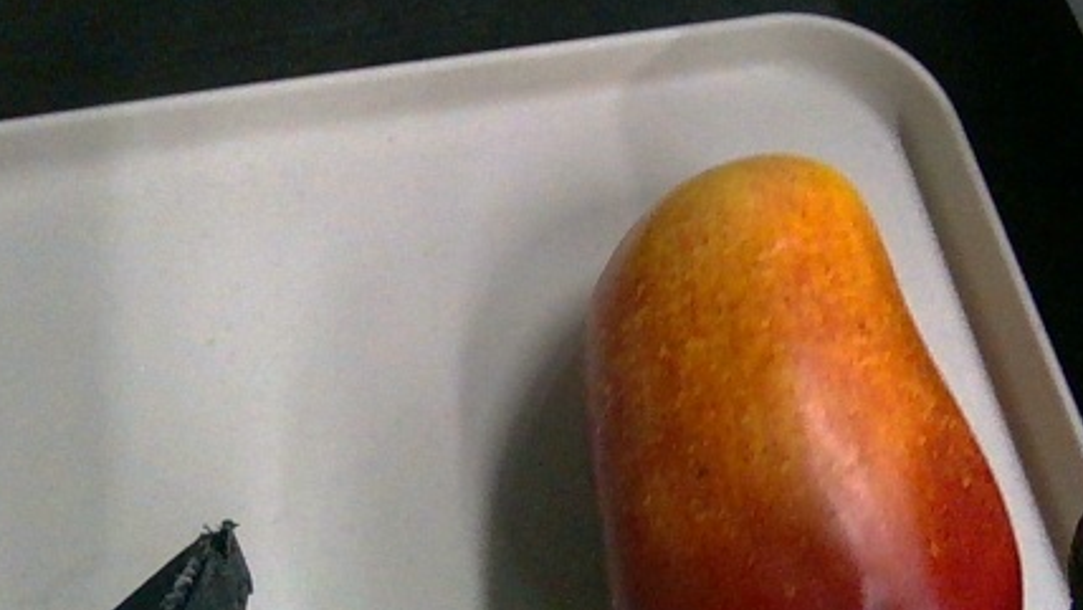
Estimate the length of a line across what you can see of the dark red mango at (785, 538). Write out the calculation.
True size ~ 5.5 cm
Opposite edges: (608, 560), (1004, 512)
Size in the image = sqrt((1004 - 608)**2 + (560 - 512)**2) = 399 px
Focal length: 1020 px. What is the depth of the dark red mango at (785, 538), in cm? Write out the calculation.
Distance = focal length * true size / size in the image = 1020 * 5.5 / 399 = 14.1 cm
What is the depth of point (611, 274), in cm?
16.6
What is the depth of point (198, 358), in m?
0.203
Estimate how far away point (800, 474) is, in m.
0.135
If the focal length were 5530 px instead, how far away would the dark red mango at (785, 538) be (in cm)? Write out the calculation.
Distance = focal length * true size / size in the image = 5530 * 5.5 / 399 = 76.2 cm
